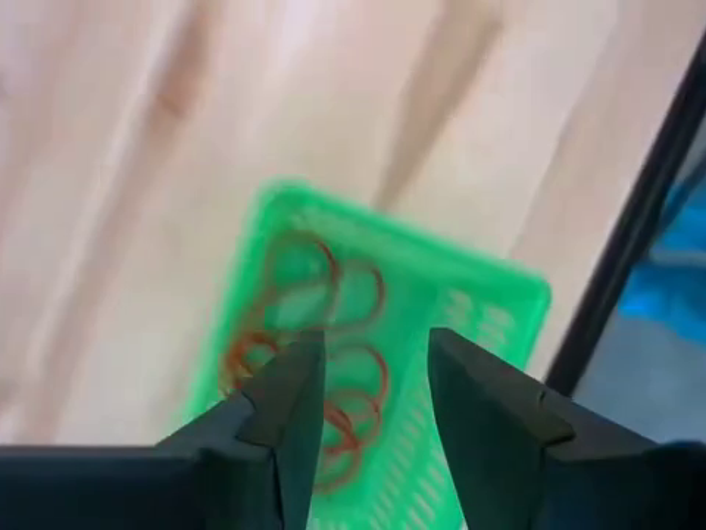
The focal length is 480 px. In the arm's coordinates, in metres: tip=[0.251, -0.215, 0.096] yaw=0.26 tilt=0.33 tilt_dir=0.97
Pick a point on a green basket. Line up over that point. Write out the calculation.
Green basket: at (461, 292)
Where the gripper would land: (302, 281)
Offset right in the picture ~ 0.069 m
Offset up in the picture ~ -0.005 m
Picture right, in the arm's axes = (cos(yaw), sin(yaw)) = (cos(0.26), sin(0.26)) = (0.966, 0.257)
Picture up, in the arm's axes = (-sin(yaw), cos(yaw)) = (-0.257, 0.966)
Move = offset right * picture right + offset up * picture up = 0.069 * (0.966, 0.257) + (-0.005) * (-0.257, 0.966) = (0.068, 0.013) m
Target = tip + move = (0.251, -0.215) + (0.068, 0.013) = (0.319, -0.202) m
Distance to move = sqrt(0.068**2 + 0.013**2) = 0.069 m
Lined up already (within 0.02 m)? 0.069 >= 0.02, so no
